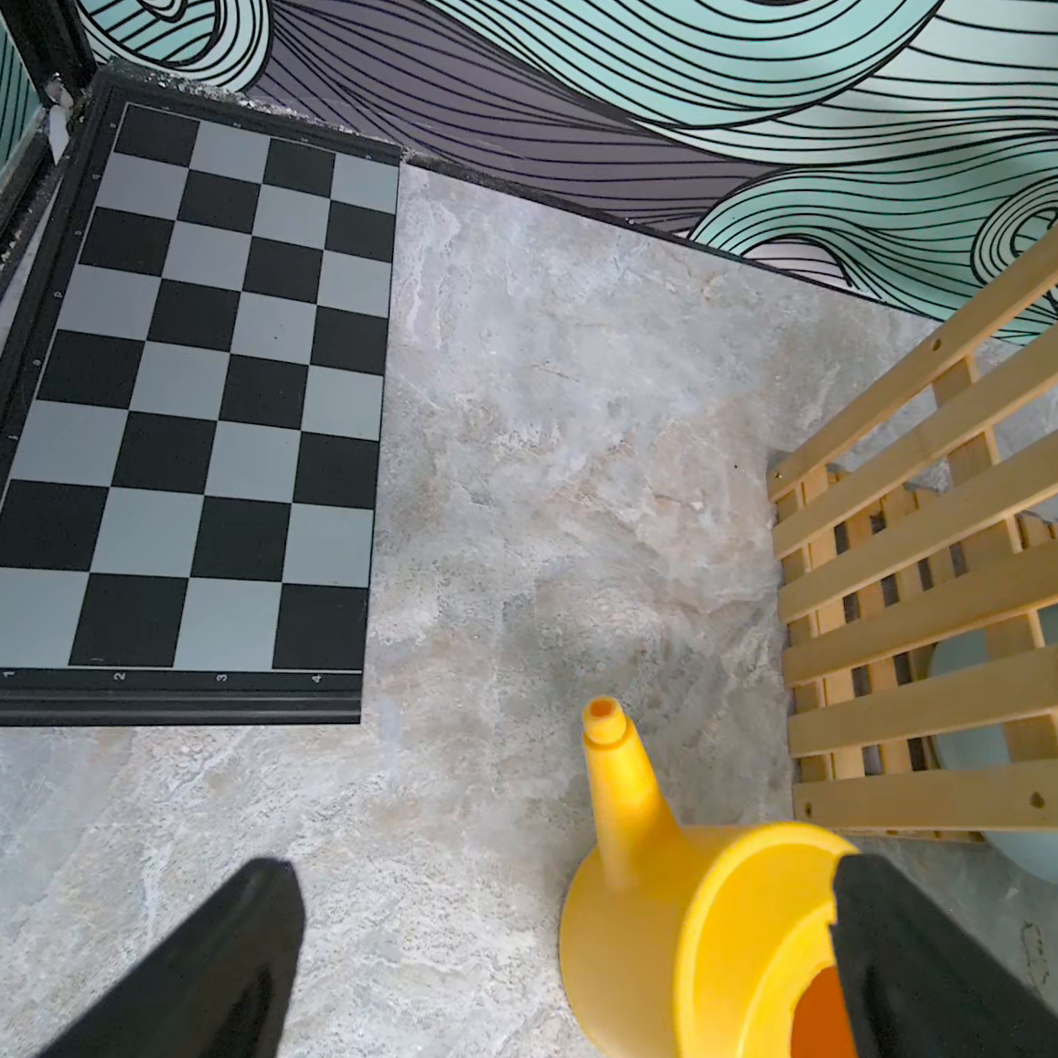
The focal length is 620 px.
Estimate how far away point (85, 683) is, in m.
0.233
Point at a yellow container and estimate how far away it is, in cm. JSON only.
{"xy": [695, 933], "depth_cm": 20.0}
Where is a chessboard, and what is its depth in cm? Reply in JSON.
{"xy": [145, 582], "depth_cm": 25.1}
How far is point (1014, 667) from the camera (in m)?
0.231
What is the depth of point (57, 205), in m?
0.296
